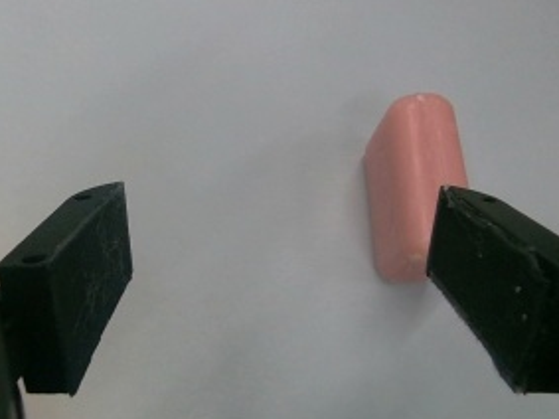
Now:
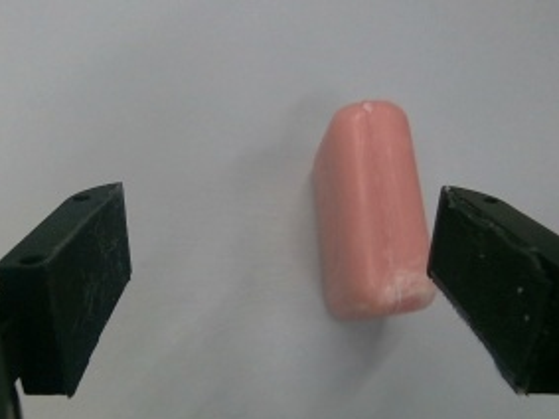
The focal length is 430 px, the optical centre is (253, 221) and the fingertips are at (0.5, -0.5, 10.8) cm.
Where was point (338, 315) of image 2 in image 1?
[387, 276]
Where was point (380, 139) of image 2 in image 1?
[431, 124]
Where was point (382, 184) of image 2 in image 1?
[433, 159]
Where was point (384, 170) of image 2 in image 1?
[435, 149]
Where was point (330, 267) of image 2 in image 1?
[382, 234]
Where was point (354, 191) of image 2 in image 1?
[410, 164]
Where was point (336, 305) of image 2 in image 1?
[386, 267]
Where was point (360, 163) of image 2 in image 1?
[415, 142]
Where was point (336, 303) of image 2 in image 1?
[386, 265]
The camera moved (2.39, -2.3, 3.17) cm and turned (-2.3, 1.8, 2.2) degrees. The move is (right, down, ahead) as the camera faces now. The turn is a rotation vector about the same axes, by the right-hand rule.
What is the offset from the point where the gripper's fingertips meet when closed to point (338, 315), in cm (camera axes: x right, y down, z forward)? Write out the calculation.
In image 1: (387, 276)
Lens distortion: small
Without the rotation = (387, 276) rotated by (2.3, -1.8, -2.2) degrees = (373, 253)
Disparity in y = 253 - 315 = -62 px
Pixels from centre = 253 - 221 = 32 px
Depth = (focal length * move down - pixels from centre * move ahead) / disparity = (430 * (-2.3) - 32 * 3.17) / (-62) = (-989 - 101.44) / (-62) = -1090.44 / (-62) = 17.6 cm
Right of the camera = (x - centre x) * depth / focal length = (338 - 253) * 17.6 / 430 = 3.5 cm
Down from the camera = (y - centre y) * depth / focal length = (315 - 221) * 17.6 / 430 = 3.8 cm
Offset = (right, down, depth) - fingertips = (3.5, 3.8, 17.6) - (0.5, -0.5, 10.8) = (3.0, 4.3, 6.8) cm
Between the fingers? no
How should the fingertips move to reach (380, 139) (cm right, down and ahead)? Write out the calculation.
In image 1: (431, 124)
Lens distortion: small
Without the rotation = (431, 124) rotated by (2.3, -1.8, -2.2) degrees = (413, 100)
Disparity in y = 100 - 139 = -39 px
Pixels from centre = 100 - 221 = -121 px
Depth = (focal length * move down - pixels from centre * move ahead) / disparity = (430 * (-2.3) - (-121) * 3.17) / (-39) = (-989 - (-383.57)) / (-39) = -605.43 / (-39) = 15.5 cm
Right of the camera = (x - centre x) * depth / focal length = (380 - 253) * 15.5 / 430 = 4.6 cm
Down from the camera = (y - centre y) * depth / focal length = (139 - 221) * 15.5 / 430 = -3.0 cm
Offset = (right, down, depth) - fingertips = (4.6, -3.0, 15.5) - (0.5, -0.5, 10.8) = (4.1, -2.5, 4.7) cm
Between the fingers? no
